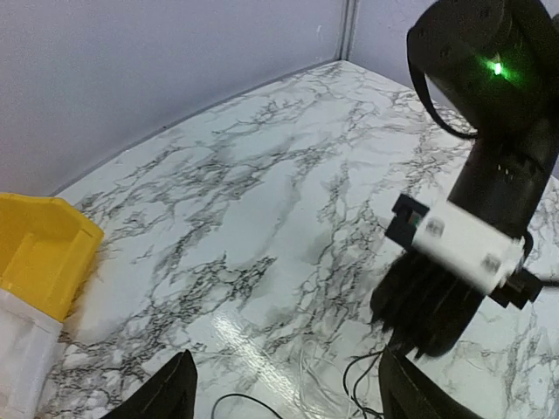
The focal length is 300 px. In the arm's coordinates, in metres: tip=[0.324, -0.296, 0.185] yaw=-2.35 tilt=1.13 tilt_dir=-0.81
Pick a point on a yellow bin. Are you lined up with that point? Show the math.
Yellow bin: pixel (49, 242)
Where the gripper would land, going straight down: (279, 401)
Gap right in the image: about -0.317 m
Gap up in the image: about 0.159 m
Image right, in the arm's axes = (cos(yaw), sin(yaw)) = (cos(-2.35), sin(-2.35)) = (-0.703, -0.711)
Image up, in the arm's axes = (-sin(yaw), cos(yaw)) = (0.711, -0.703)
Move = gap right * image right + gap up * image up = -0.317 * (-0.703, -0.711) + 0.159 * (0.711, -0.703) = (0.336, 0.114) m
New position = tip + move = (0.324, -0.296) + (0.336, 0.114) = (0.660, -0.182) m
Distance to move = sqrt(0.336^2 + 0.114^2) = 0.355 m
Lined up (within 0.02 m)? 0.355 >= 0.02, so no
